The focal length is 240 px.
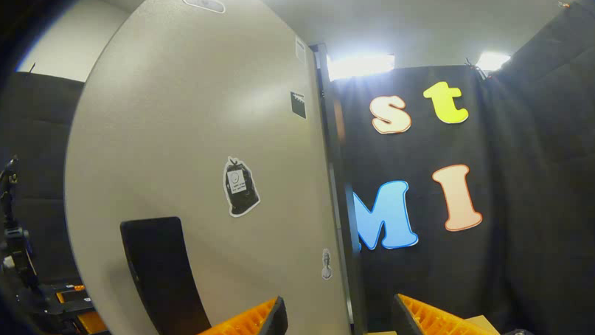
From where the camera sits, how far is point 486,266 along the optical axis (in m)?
0.606

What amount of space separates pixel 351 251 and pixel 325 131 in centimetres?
22.8

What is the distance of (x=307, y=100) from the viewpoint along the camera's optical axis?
1.172ft

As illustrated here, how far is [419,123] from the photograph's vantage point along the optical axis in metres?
0.955

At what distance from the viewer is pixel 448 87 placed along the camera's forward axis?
97.6cm

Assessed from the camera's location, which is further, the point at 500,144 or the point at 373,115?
the point at 373,115

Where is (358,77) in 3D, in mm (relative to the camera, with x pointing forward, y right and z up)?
(1165, 309, 560)

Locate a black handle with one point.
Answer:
(157, 277)

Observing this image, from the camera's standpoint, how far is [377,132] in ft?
3.301

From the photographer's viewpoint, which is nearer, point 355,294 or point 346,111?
point 355,294

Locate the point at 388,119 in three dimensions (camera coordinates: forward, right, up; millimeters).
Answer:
(1016, 410, 260)

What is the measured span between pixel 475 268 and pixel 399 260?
0.319 m

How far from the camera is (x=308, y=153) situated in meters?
0.324

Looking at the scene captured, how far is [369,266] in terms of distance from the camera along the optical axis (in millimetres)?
788

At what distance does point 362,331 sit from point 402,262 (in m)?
0.525

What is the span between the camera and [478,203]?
28.14 inches

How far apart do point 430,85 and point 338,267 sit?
45.05 inches

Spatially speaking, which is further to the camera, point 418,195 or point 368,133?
point 368,133
